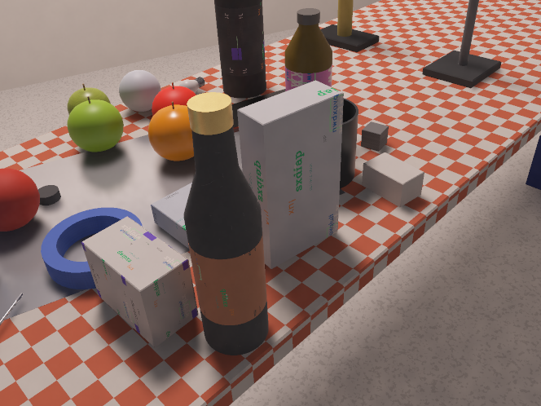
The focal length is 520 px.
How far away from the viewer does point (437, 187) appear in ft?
2.144

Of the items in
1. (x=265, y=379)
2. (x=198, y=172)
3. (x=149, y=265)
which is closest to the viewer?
(x=198, y=172)

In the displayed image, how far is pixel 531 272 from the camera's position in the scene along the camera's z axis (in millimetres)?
1548

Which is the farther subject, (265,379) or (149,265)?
(265,379)

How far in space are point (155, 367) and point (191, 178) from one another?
0.292 m

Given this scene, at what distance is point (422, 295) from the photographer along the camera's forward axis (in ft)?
4.900

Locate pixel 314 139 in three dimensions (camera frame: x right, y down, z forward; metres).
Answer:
(0.042, -0.060, 0.496)

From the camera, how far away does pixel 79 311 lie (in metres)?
0.513

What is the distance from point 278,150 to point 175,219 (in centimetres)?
16.7

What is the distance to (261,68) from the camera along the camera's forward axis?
0.868 meters

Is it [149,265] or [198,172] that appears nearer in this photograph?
[198,172]

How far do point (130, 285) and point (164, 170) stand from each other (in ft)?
0.964

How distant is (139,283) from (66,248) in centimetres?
19.0

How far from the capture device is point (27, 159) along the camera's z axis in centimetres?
75.0

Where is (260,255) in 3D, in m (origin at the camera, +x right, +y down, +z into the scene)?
(-0.008, 0.042, 0.418)

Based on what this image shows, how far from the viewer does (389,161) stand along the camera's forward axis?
0.643 m

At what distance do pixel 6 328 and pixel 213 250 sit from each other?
9.82 inches

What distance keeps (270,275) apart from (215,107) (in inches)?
9.64

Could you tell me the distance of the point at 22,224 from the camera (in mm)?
605

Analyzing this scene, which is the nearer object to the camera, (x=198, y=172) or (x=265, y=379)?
(x=198, y=172)

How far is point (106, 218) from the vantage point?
0.597m

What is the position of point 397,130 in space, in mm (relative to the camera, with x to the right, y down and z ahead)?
(187, -108, 772)

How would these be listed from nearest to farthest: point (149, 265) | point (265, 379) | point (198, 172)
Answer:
point (198, 172) < point (149, 265) < point (265, 379)
